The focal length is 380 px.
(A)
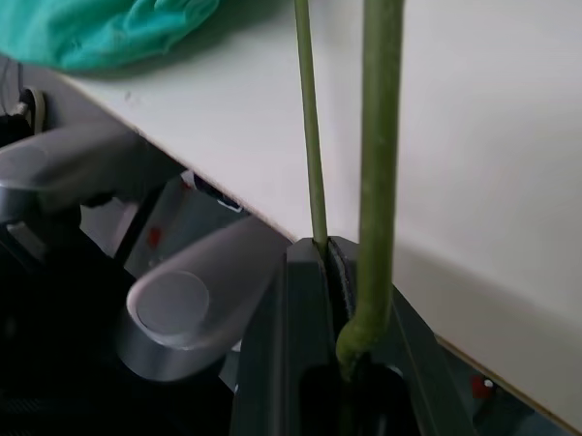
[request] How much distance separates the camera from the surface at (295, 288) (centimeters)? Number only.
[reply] 7.1
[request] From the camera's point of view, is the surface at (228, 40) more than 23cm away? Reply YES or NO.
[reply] NO.
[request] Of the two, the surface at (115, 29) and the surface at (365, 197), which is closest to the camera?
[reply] surface at (365, 197)
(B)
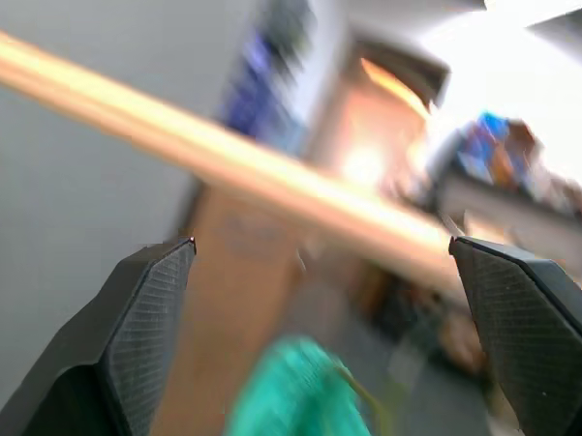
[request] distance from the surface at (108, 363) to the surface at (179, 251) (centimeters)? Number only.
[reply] 3.8
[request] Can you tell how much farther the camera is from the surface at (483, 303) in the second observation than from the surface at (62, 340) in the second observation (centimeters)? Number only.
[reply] 3.0
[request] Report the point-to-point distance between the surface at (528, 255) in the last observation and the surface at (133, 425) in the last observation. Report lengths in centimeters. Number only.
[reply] 8.7
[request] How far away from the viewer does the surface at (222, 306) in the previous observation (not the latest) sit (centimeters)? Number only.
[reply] 29.1
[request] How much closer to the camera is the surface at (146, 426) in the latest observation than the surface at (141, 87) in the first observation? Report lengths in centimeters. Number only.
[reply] 9.7
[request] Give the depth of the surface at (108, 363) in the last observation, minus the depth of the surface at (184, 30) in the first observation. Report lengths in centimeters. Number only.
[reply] -9.0
